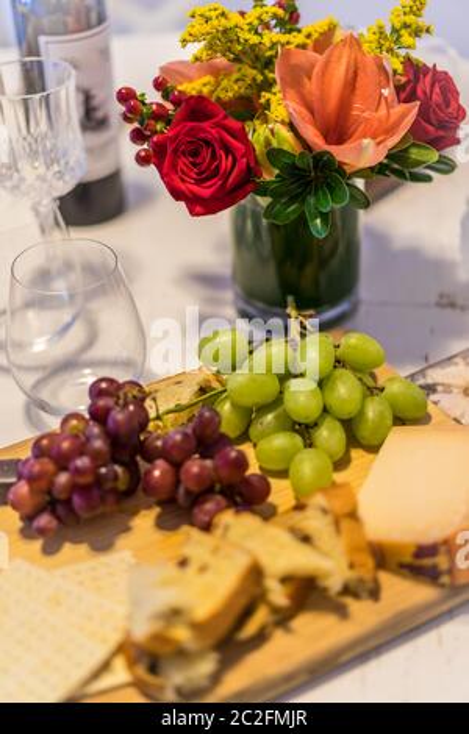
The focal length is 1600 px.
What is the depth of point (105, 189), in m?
1.263
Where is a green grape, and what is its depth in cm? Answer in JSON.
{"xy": [310, 472], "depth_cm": 94.4}
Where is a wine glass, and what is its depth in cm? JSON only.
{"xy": [71, 324], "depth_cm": 105.8}
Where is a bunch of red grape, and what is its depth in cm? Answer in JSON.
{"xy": [85, 461], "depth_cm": 90.7}
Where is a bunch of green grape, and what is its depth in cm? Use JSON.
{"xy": [310, 400], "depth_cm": 96.6}
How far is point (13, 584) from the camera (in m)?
0.898
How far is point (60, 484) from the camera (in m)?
0.911
